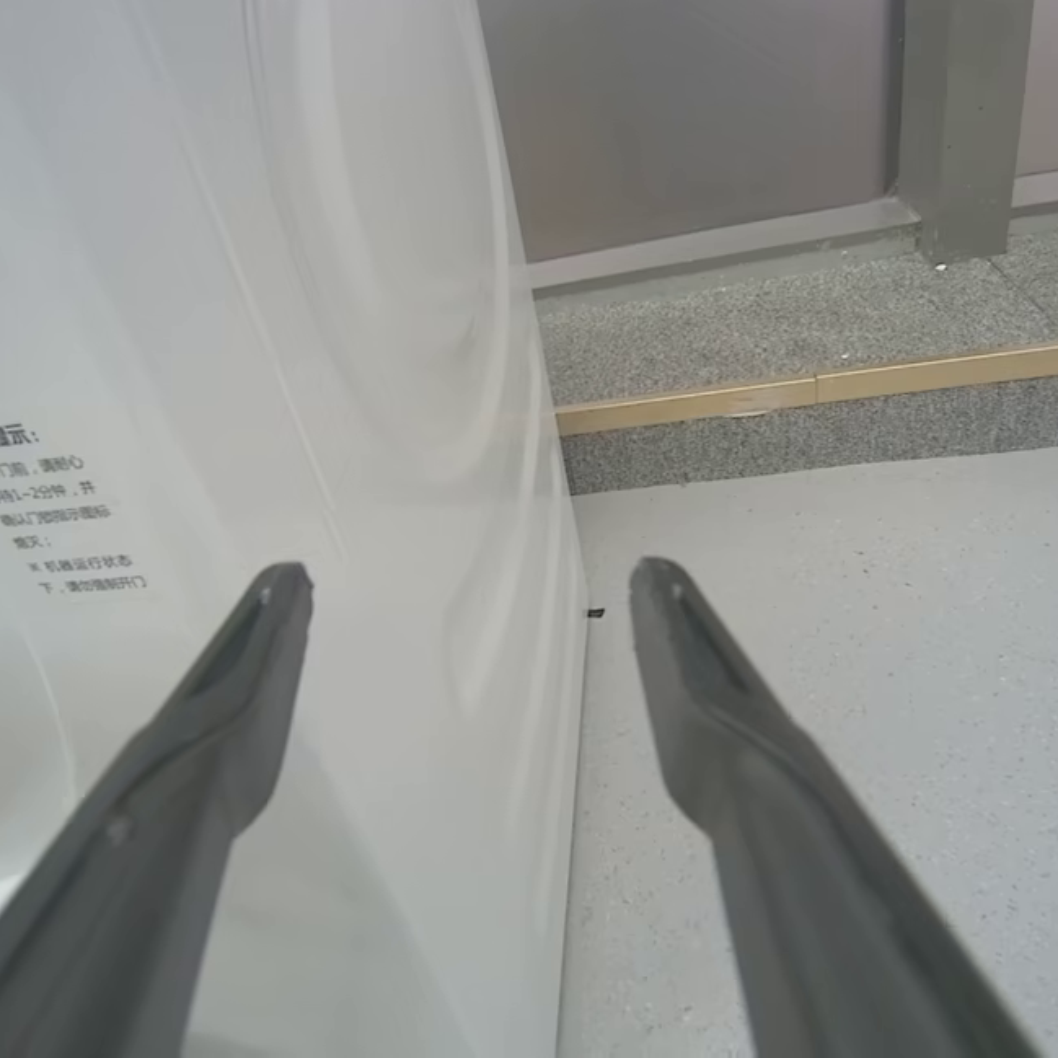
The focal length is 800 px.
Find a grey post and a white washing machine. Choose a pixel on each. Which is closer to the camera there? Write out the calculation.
Grey post: pixel (972, 110), depth ≈ 86.8 cm
White washing machine: pixel (0, 167), depth ≈ 14.4 cm
Compare the depths: 14.4 < 86.8
Closer: white washing machine
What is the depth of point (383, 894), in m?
0.261
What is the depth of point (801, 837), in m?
0.070
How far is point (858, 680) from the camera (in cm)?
64.8
